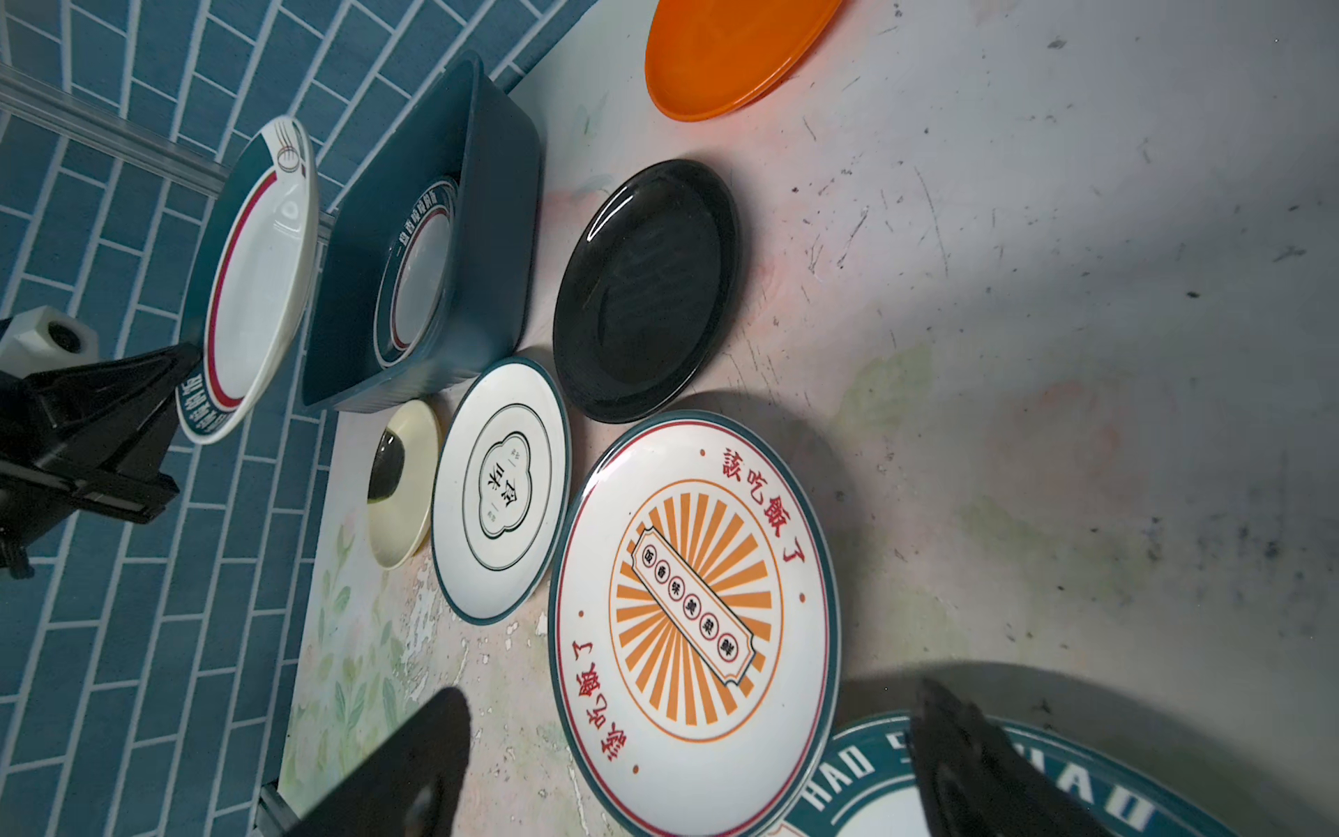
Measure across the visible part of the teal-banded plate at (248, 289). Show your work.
True span ≈ 18.0 cm
Opposite edges: (205, 443), (295, 120)
Apparent span = √((295 − 205)² + (443 − 120)²) = 335 px
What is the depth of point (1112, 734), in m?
0.14
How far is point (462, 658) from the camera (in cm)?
37.0
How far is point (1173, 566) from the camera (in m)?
0.14
